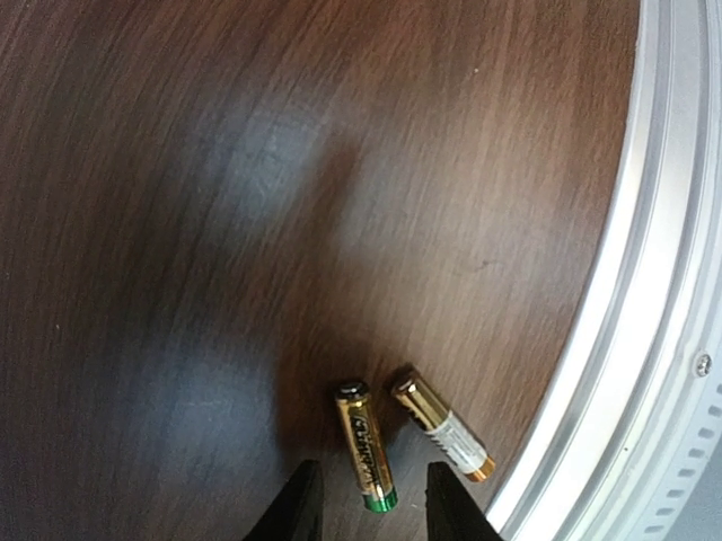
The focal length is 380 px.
<question>Identify whether the brushed silvery metal rail located at (x=607, y=425) is left or right of the gripper in the image.</question>
<answer>Right</answer>
<question>depth of the brushed silvery metal rail located at (x=607, y=425)
(in metres)</question>
<answer>Approximately 0.120 m</answer>
